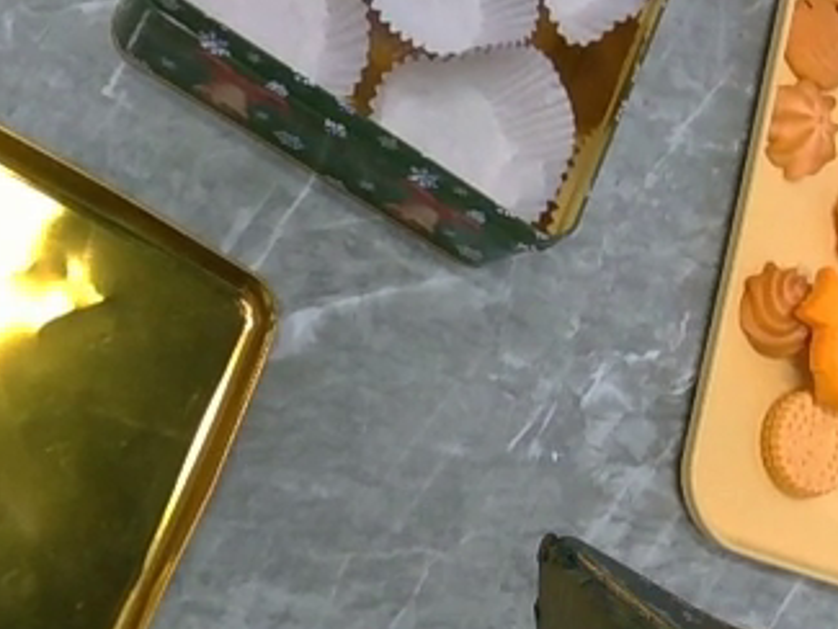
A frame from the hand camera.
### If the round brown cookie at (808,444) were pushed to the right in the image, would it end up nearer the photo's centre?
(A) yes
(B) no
B

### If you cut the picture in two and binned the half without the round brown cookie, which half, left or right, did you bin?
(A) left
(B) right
A

